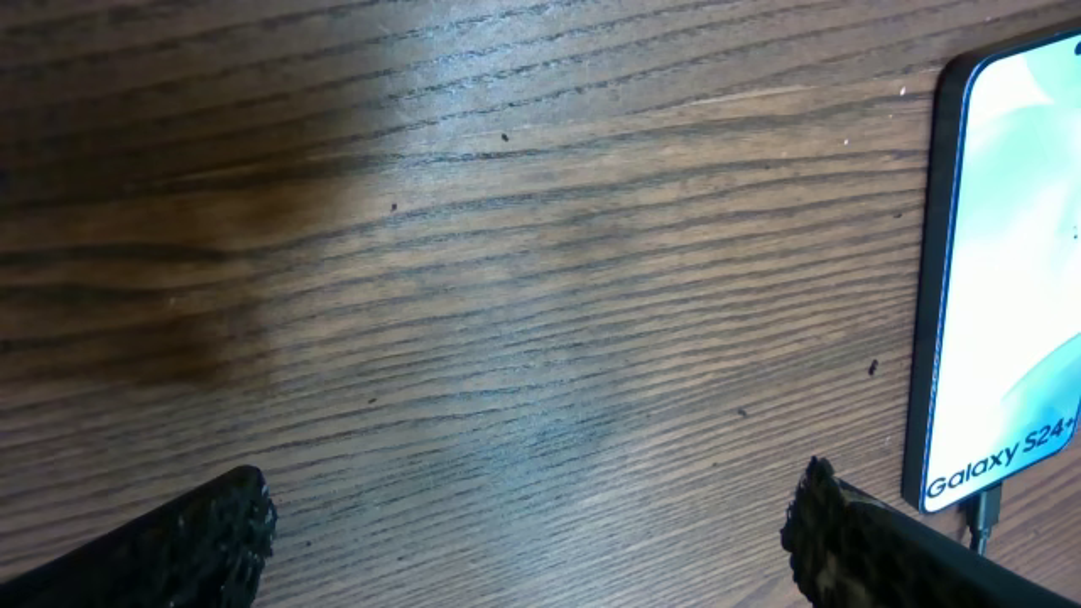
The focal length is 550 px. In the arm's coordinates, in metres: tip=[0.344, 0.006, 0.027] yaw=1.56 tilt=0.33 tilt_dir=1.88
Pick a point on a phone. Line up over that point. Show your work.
Phone: at (997, 360)
Spot straight below the gripper: (488, 395)
Offset right in the picture ≈ 0.167 m
Offset up in the picture ≈ -0.012 m, after correcting for the viewing angle (in raw pixels, the point is above the landing spot)
Picture right, in the arm's axes = (cos(yaw), sin(yaw)) = (cos(1.56), sin(1.56)) = (0.011, 1.000)
Picture up, in the arm's axes = (-sin(yaw), cos(yaw)) = (-1.000, 0.011)
Move = offset right * picture right + offset up * picture up = 0.167 * (0.011, 1.000) + (-0.012) * (-1.000, 0.011) = (0.014, 0.167) m
Target = tip + move = (0.344, 0.006) + (0.014, 0.167) = (0.358, 0.173) m
Length of the move = sqrt(0.014^2 + 0.167^2) = 0.168 m
Lined up already (within 0.02 m)? 0.168 >= 0.02, so no
